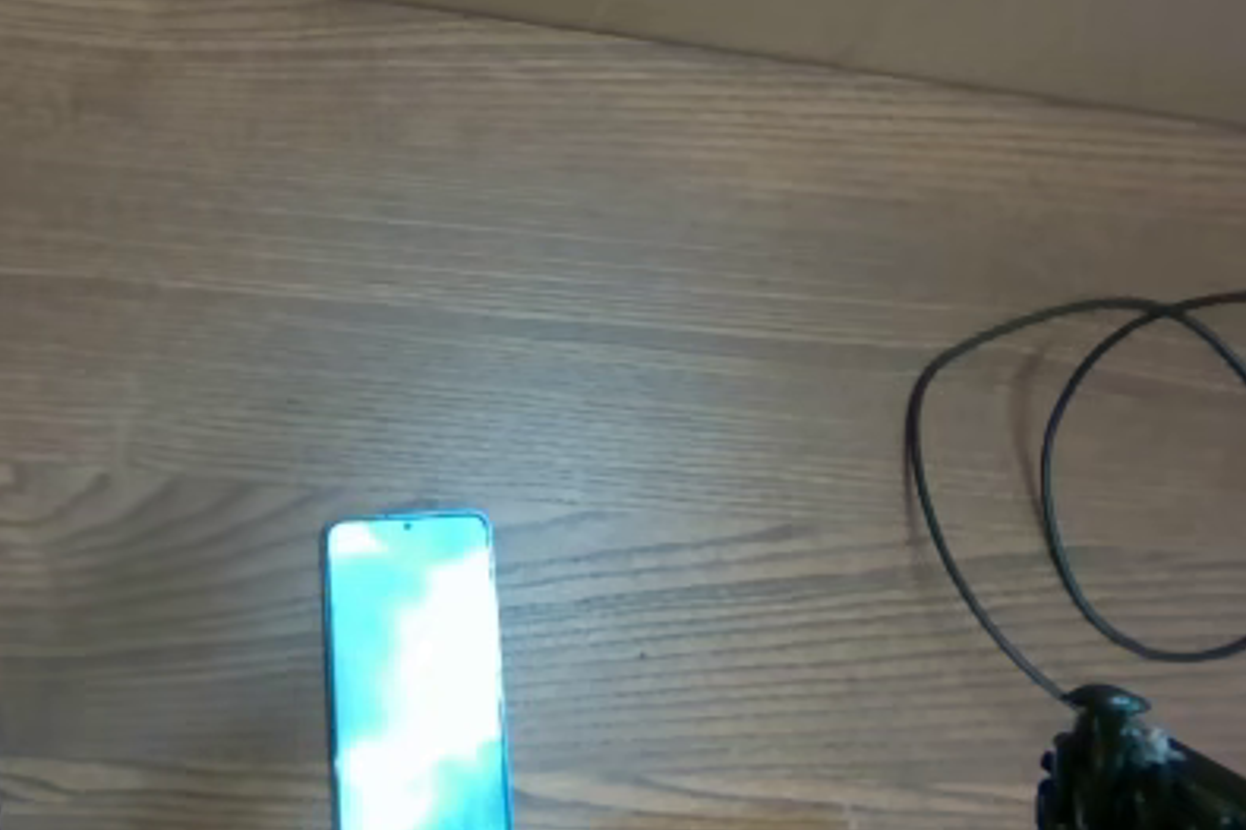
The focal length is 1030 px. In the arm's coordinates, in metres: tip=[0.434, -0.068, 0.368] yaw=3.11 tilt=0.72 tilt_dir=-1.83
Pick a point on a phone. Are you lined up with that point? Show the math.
Phone: pixel (408, 563)
Where the gripper would land if lowered vertically: (323, 680)
Offset right in the image ≈ 0.035 m
Offset up in the image ≈ 0.051 m
Image right, in the arm's axes = (cos(yaw), sin(yaw)) = (cos(3.11), sin(3.11)) = (-1.000, 0.032)
Image up, in the arm's axes = (-sin(yaw), cos(yaw)) = (-0.032, -1.000)
Move = offset right × image right + offset up × image up = 0.035 × (-1.000, 0.032) + 0.051 × (-0.032, -1.000) = (-0.037, -0.050) m
Goal = tip + move = (0.434, -0.068) + (-0.037, -0.050) = (0.397, -0.118) m
Length of the move = √((-0.037)² + (-0.050)²) = 0.062 m
Lined up (within 0.02 m)? 0.062 ≥ 0.02, so no
